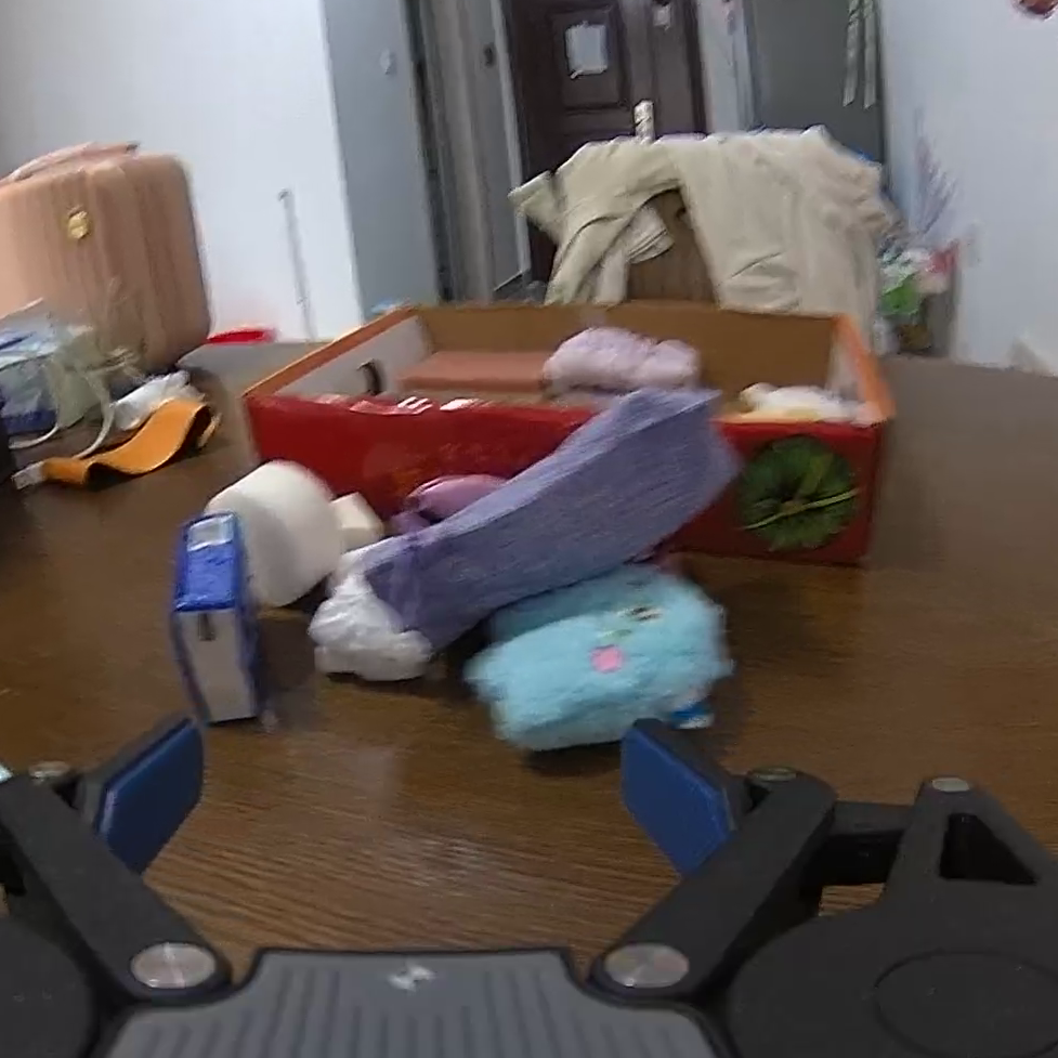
Q1. Horizontally in the image, is the white foam roll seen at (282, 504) on the left or the right of the lilac fluffy cloth seen at (649, 465)?
A. left
B. right
A1. A

Q2. Is the lilac fluffy cloth seen at (649, 465) narrow enough relative to a 3 centimeters gripper opening?
A. No
B. Yes
A2. A

